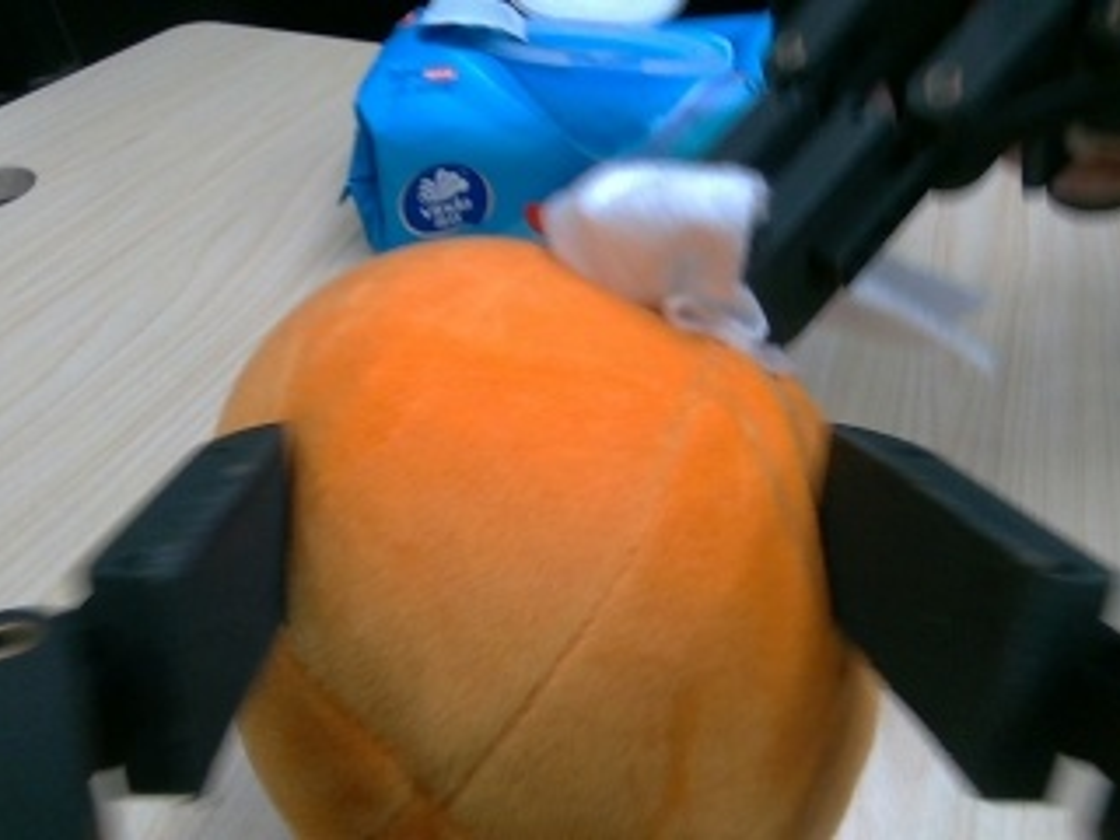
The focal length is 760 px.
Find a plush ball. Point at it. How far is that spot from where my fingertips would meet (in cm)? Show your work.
Where the fingertips would meet: at (551, 470), depth ≈ 11.4 cm
Plush ball: at (565, 670), depth ≈ 7.7 cm
Forward = object depth − fingertip depth = 7.7 − 11.4 = -3.7 cm
Right of the fingertips ≈ -0.2 cm
Down from the fingertips ≈ 1.8 cm
Total distance = √(forward² + right² + down²) = √((-3.7)² + (-0.2)² + 1.8²) = 4.1 cm
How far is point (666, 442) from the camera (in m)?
0.085
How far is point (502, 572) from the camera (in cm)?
8.0
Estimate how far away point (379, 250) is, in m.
0.318
